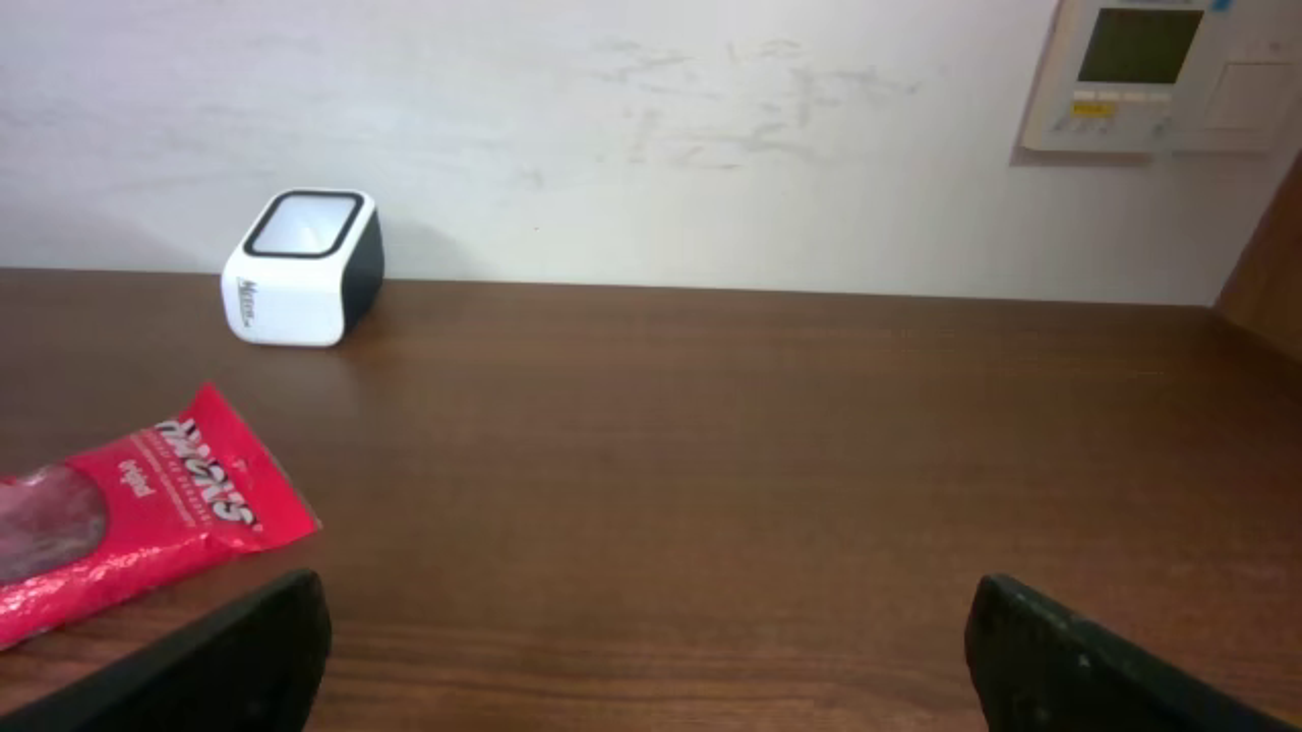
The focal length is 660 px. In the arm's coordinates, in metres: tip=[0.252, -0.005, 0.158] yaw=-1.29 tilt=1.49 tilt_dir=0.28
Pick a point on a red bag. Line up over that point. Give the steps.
Red bag: at (169, 501)
Spot straight below the gripper: below the picture
Gap right in the picture ≈ -0.223 m
Gap up in the picture ≈ 0.172 m
Picture right, in the arm's axes = (cos(yaw), sin(yaw)) = (cos(-1.29), sin(-1.29)) = (0.277, -0.961)
Picture up, in the arm's axes = (-sin(yaw), cos(yaw)) = (0.961, 0.277)
Move = gap right × picture right + gap up × picture up = -0.223 × (0.277, -0.961) + 0.172 × (0.961, 0.277) = (0.104, 0.262) m
Target = tip + move = (0.252, -0.005) + (0.104, 0.262) = (0.356, 0.257) m
Length of the move = √(0.104² + 0.262²) = 0.282 m
Lined up before the move (within 0.02 m)? 0.282 ≥ 0.02, so no
